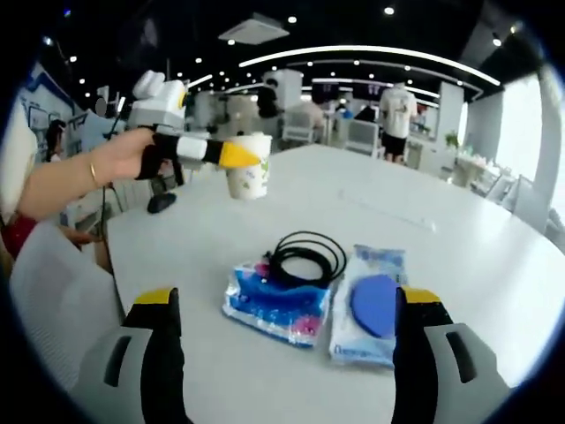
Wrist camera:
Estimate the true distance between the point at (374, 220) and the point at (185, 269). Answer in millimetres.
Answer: 413 mm
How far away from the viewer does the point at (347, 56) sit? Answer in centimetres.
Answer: 336.3 cm
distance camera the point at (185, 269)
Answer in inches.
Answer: 10.8 in
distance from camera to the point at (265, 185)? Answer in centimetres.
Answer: 25.0 cm
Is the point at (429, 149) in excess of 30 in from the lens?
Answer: yes
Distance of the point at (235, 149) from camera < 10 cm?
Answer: no
